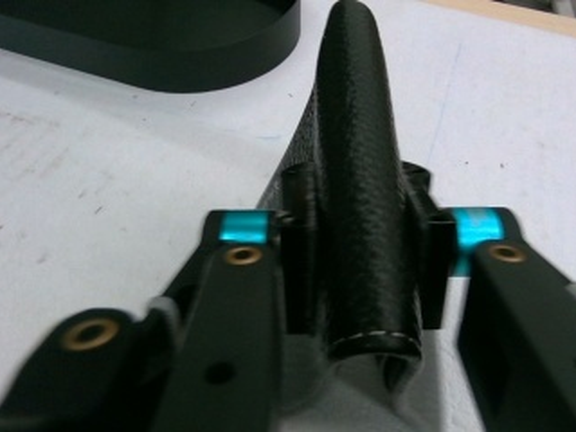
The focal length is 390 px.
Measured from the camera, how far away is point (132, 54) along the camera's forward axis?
0.777 feet

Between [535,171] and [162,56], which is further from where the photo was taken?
[162,56]

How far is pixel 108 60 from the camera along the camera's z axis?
0.247 m

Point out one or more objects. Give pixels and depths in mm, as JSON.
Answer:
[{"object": "wallet", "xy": [357, 162], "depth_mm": 102}]

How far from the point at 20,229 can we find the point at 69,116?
0.080m

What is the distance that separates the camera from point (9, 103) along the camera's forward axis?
0.250 metres

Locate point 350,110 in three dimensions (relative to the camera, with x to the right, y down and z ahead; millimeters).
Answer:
(19, -32, 116)

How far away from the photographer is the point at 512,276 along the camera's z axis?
7.0 centimetres

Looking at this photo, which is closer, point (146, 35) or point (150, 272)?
point (150, 272)

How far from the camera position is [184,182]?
0.212 m

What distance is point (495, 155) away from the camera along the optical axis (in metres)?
0.219

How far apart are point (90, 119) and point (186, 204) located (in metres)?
0.089

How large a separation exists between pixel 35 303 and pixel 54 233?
35 mm

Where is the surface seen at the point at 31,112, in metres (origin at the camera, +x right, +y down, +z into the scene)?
(-0.152, -0.062, 0.244)

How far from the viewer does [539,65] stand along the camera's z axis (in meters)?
0.269

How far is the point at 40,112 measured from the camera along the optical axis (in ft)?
0.801

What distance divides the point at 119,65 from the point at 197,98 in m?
0.050
